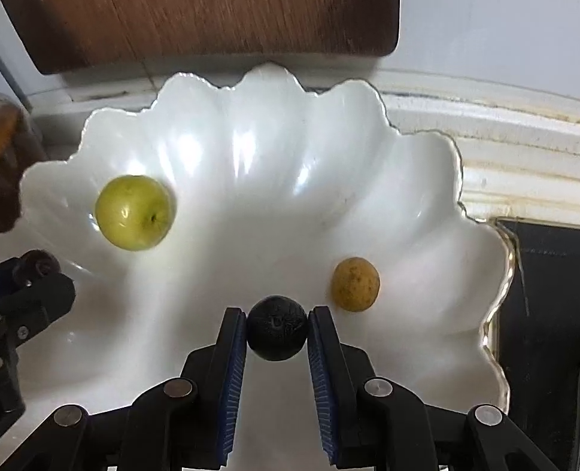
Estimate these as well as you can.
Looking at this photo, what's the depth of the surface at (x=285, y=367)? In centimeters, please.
18.0 cm
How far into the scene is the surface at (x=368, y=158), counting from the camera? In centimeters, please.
20.5 cm
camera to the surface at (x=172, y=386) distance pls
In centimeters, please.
7.5 cm
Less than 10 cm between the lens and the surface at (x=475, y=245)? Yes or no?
no
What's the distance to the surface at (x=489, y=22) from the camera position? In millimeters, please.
163 mm
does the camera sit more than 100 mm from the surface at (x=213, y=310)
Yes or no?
yes
